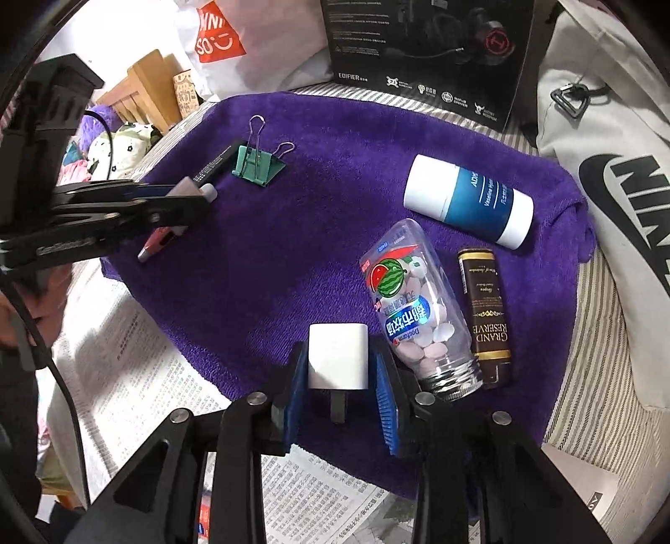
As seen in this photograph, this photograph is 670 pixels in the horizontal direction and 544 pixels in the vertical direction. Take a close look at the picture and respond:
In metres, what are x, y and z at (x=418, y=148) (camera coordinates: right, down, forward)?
(0.058, -0.102, 0.167)

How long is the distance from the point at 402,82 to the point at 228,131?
193 millimetres

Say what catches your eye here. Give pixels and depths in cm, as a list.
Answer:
- candy bottle [419,310]: 9.9 cm
- charger [338,356]: 10.5 cm
- box [488,318]: 11.6 cm

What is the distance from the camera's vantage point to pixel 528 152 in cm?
18.0

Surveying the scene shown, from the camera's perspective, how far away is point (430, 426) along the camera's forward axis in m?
0.064

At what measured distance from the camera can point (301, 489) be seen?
107mm

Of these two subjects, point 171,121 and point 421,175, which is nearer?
point 421,175

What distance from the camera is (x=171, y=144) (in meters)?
0.266

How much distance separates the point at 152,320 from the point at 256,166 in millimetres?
145

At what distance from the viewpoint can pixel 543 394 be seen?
0.081m

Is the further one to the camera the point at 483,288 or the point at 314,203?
the point at 314,203

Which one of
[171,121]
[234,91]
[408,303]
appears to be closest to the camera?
[408,303]

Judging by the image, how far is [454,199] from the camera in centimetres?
12.5

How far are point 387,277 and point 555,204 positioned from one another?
0.127 metres

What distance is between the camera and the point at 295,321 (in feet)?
0.459

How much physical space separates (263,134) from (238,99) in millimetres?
67

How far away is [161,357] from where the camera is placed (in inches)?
5.78

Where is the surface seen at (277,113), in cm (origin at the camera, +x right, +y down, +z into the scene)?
(-5.9, -16.2, 19.9)
